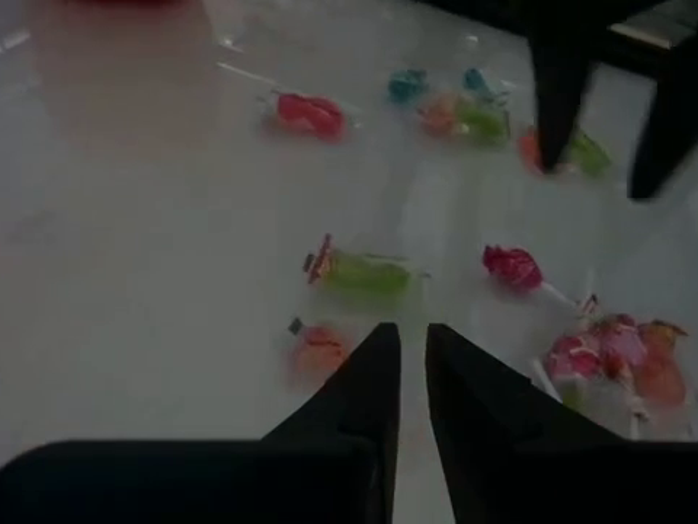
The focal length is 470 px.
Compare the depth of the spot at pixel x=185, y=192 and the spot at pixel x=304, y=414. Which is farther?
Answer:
the spot at pixel x=185, y=192
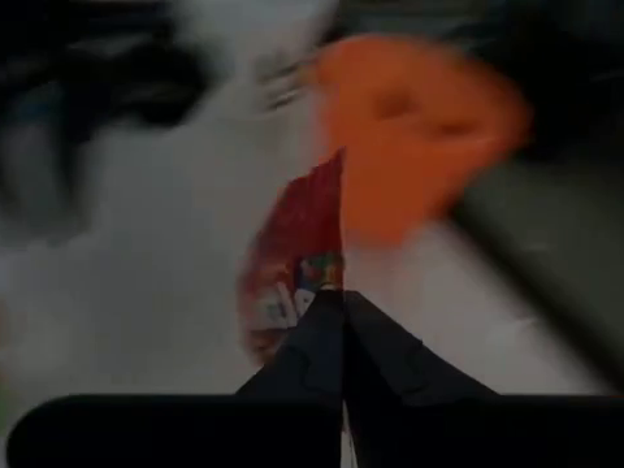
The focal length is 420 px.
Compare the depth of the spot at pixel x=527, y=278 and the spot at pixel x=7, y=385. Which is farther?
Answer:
the spot at pixel x=527, y=278
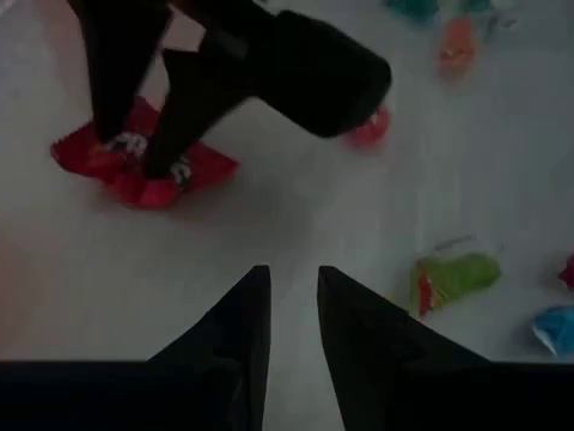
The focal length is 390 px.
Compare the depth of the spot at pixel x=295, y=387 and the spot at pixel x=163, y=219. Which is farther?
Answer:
the spot at pixel x=163, y=219
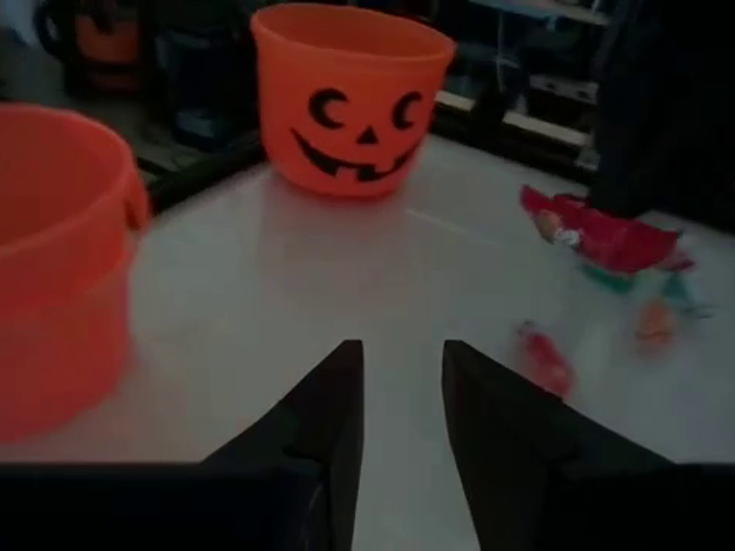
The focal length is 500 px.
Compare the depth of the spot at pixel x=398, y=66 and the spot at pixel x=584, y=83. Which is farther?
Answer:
the spot at pixel x=398, y=66
